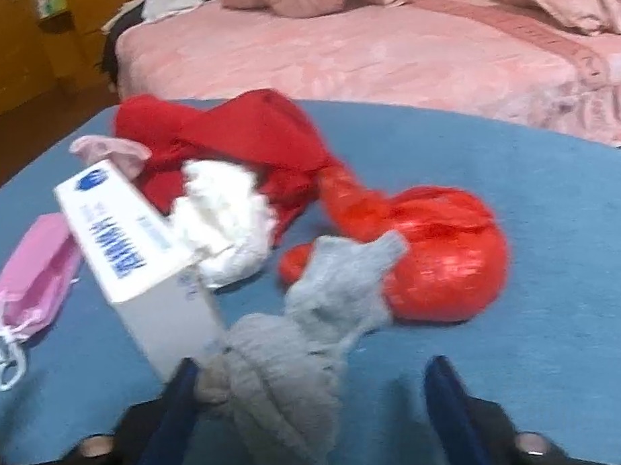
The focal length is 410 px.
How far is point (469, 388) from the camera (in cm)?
13.6
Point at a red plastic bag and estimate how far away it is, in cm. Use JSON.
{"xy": [453, 269], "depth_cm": 13.8}
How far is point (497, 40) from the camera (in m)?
0.59
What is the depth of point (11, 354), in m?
0.16
